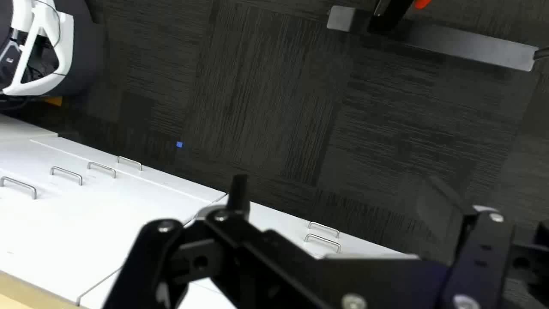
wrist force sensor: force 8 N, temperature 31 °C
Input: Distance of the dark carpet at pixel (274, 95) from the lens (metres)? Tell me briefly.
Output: 1.22 m, roughly.
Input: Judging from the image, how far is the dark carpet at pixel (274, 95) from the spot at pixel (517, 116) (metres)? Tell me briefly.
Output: Around 0.85 m.
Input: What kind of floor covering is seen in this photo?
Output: The floor is covered with dark, streaky-textured carpet.
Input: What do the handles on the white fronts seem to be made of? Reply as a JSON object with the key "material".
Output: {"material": "metal"}
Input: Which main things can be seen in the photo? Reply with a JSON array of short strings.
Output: ["black gripper", "white cabinets with handles", "dark carpet", "small blue object", "white and black object in the top left corner", "flat grey bar"]
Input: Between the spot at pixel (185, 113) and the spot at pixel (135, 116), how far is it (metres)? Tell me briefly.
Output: I get 0.22 m.
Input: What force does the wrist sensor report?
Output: The wrist sensor reports a force of 8 N.
